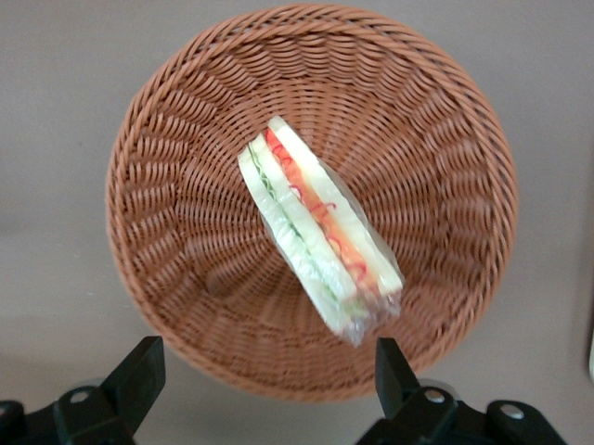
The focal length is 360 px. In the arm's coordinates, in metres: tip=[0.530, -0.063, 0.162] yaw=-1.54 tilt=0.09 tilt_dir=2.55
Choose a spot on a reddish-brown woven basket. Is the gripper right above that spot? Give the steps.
Reddish-brown woven basket: at (378, 101)
Spot straight below the gripper: (294, 244)
Offset right in the image ≈ 0.066 m
Offset up in the image ≈ 0.117 m
Image right, in the arm's axes = (cos(yaw), sin(yaw)) = (cos(-1.54), sin(-1.54)) = (0.031, -1.000)
Image up, in the arm's axes = (-sin(yaw), cos(yaw)) = (1.000, 0.031)
Move = offset right × image right + offset up × image up = 0.066 × (0.031, -1.000) + 0.117 × (1.000, 0.031) = (0.119, -0.062) m
Goal = tip + move = (0.530, -0.063) + (0.119, -0.062) = (0.649, -0.125) m
Length of the move = √(0.119² + (-0.062)²) = 0.134 m
Lined up (within 0.02 m)? 0.134 ≥ 0.02, so no
